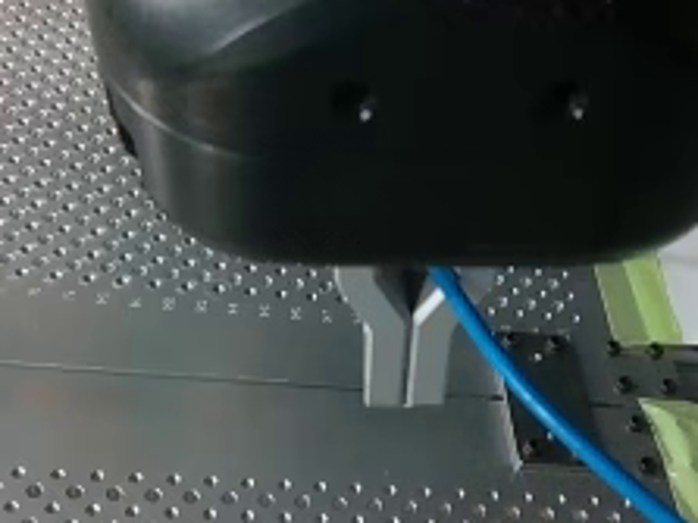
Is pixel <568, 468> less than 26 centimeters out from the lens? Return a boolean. False
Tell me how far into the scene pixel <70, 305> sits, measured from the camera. 57.1 centimeters
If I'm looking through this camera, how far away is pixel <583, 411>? 58.7 centimeters
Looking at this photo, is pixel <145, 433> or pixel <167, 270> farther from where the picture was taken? Pixel <167, 270>
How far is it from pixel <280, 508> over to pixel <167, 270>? 18.1 centimeters
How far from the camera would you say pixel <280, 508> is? 50.3 centimeters
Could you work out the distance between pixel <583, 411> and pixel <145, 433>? 26.7 centimeters
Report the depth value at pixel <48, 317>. 56.2 centimeters
